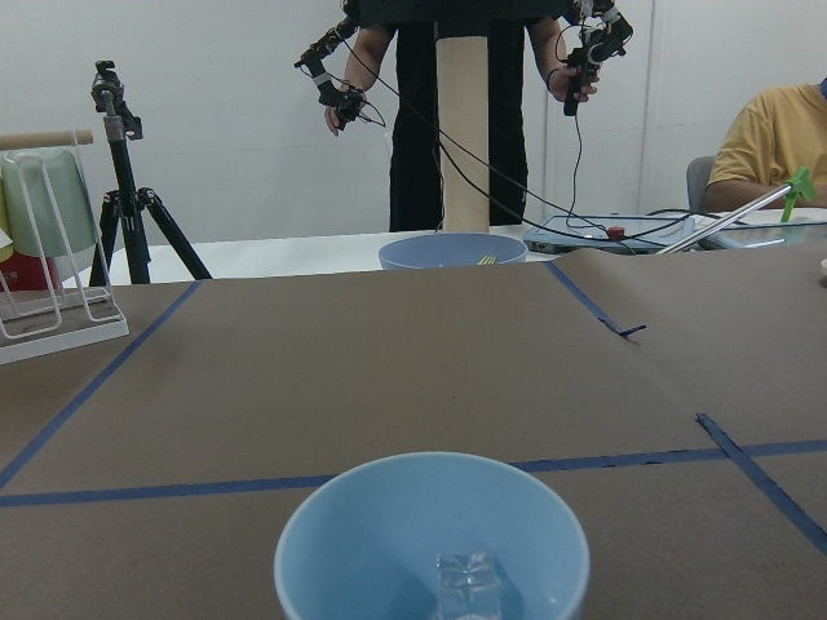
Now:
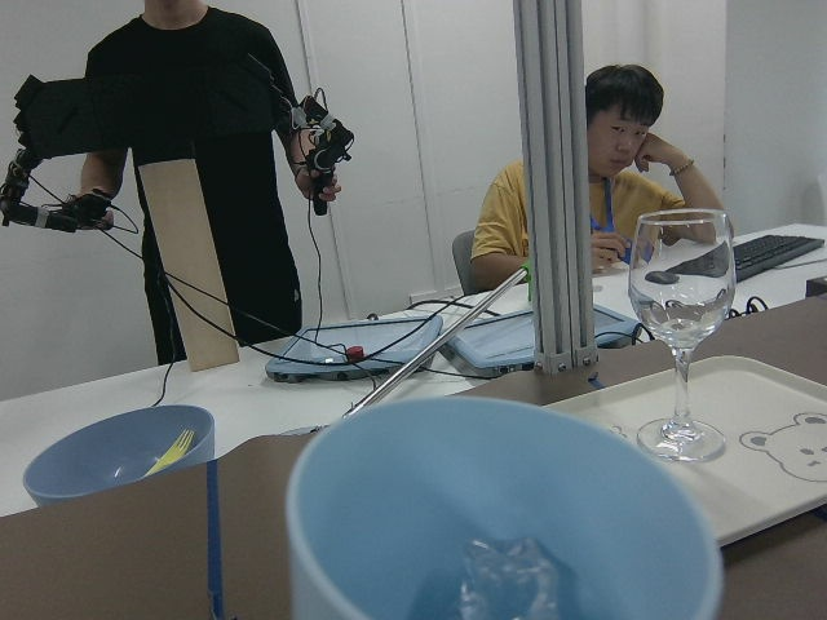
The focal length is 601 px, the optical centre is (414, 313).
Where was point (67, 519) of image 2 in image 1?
[440, 277]
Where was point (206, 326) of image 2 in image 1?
[470, 190]
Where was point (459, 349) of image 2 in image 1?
[721, 242]
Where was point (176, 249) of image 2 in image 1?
[456, 121]
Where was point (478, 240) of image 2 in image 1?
[719, 166]
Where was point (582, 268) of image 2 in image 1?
out of view
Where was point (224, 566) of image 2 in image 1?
[600, 311]
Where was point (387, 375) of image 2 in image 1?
[649, 253]
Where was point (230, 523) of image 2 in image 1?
[589, 291]
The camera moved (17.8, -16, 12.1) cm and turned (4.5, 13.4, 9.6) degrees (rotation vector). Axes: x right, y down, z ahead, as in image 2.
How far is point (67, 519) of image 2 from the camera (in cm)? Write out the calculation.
Match in image 1: (440, 277)
Lens distortion: small
Corrected for the turn = (440, 277) rotated by (-4.5, -13.4, -9.6) degrees = (296, 332)
Shift in x = 296 − 67 = 229 px
Pixels from centre = 296 − 414 = -118 px
Depth = (focal length × move right − pixels from centre × move ahead) ÷ shift = (601 × 17.8 − (-118) × 12.1) ÷ 229 = (10697.8 − (-1427.8)) ÷ 229 = 12125.6 ÷ 229 = 53.0 cm
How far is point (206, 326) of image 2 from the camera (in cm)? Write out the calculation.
Match in image 1: (470, 190)
Lens distortion: small
Corrected for the turn = (470, 190) rotated by (-4.5, -13.4, -9.6) degrees = (312, 242)
Shift in x = 312 − 206 = 106 px
Pixels from centre = 312 − 414 = -102 px
Depth = (focal length × move right − pixels from centre × move ahead) ÷ shift = (601 × 17.8 − (-102) × 12.1) ÷ 106 = (10697.8 − (-1234.2)) ÷ 106 = 11932 ÷ 106 = 112.6 cm
